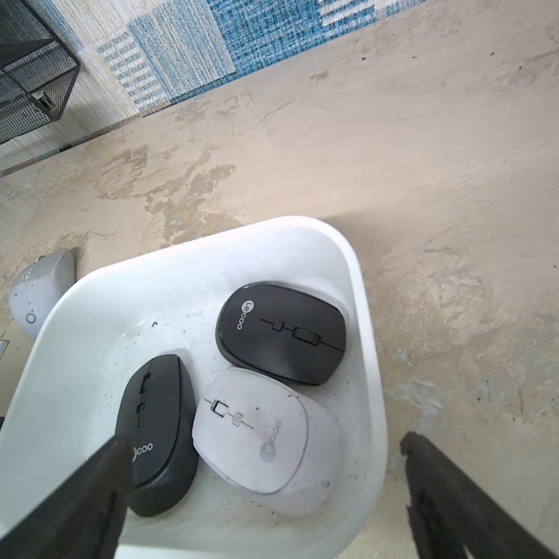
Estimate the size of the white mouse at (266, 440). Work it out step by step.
True size ≈ 9.9 cm
Edges: (197, 402), (335, 478)
Size in the image = √((335 − 197)² + (478 − 402)²) = 158 px
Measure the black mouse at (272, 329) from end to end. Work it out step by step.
True size ≈ 9.3 cm
Edges: (220, 312), (343, 353)
Size in the image = √((343 − 220)² + (353 − 312)²) = 130 px
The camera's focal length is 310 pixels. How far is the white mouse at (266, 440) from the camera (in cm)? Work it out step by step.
Depth = focal length × true size ÷ size in the image = 310 × 9.9 ÷ 158 = 19.4 cm
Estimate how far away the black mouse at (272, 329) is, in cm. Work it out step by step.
Depth = focal length × true size ÷ size in the image = 310 × 9.3 ÷ 130 = 22.2 cm
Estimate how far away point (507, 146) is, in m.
0.242
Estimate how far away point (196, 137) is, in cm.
43.8
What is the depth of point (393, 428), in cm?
18.4
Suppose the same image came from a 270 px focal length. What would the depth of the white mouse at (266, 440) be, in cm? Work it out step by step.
Depth = focal length × true size ÷ size in the image = 270 × 9.9 ÷ 158 = 16.9 cm
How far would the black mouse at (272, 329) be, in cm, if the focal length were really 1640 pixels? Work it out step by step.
Depth = focal length × true size ÷ size in the image = 1640 × 9.3 ÷ 130 = 117.3 cm
